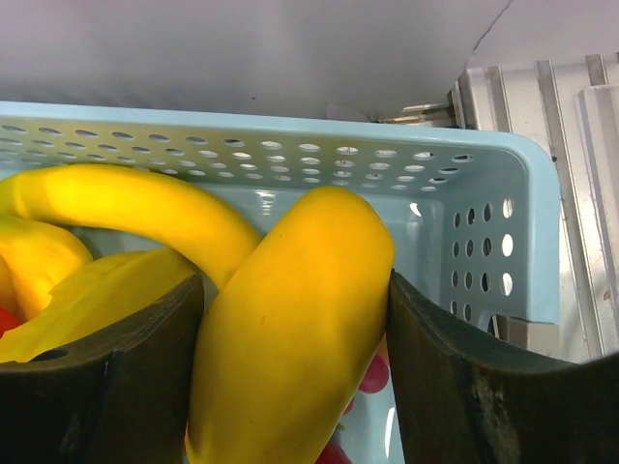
### Depth-wise, which is further back, the yellow fruit @ (x=291, y=291) or the curved banana @ (x=127, y=207)?
The curved banana.

### I want to know how far pixel (x=231, y=88) is from the camera.
0.201 meters.

### Using depth, how far is the curved banana @ (x=127, y=207) from pixel (x=146, y=200)?
0.010 meters.

### depth of pixel (x=285, y=72)
0.192 meters.

### How far away from the viewer does pixel (x=284, y=236) sit?
0.124 meters.

### Identify the one closer to the camera: pixel (x=19, y=93) or pixel (x=118, y=300).
Pixel (x=118, y=300).

### What depth would a depth sensor at the camera report for pixel (x=146, y=200)?
0.182 meters.

### I want to know how far pixel (x=38, y=126) is from the camera.
0.150 meters.

